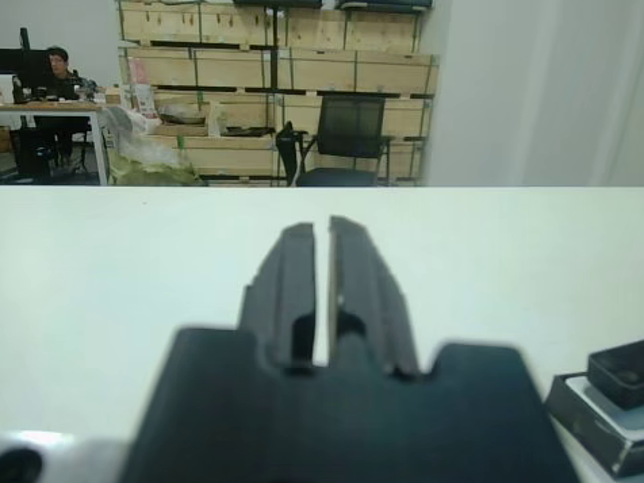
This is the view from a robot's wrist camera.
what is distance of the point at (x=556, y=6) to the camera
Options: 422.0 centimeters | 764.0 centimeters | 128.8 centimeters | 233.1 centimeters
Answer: 233.1 centimeters
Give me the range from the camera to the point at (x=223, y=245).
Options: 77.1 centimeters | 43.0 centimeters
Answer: 43.0 centimeters
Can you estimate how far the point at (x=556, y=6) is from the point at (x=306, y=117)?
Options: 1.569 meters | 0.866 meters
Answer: 1.569 meters
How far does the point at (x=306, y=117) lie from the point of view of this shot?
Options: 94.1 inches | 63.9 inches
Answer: 94.1 inches
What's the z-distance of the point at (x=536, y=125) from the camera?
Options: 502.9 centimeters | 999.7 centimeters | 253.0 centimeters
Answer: 253.0 centimeters
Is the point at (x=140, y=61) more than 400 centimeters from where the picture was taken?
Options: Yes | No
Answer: No
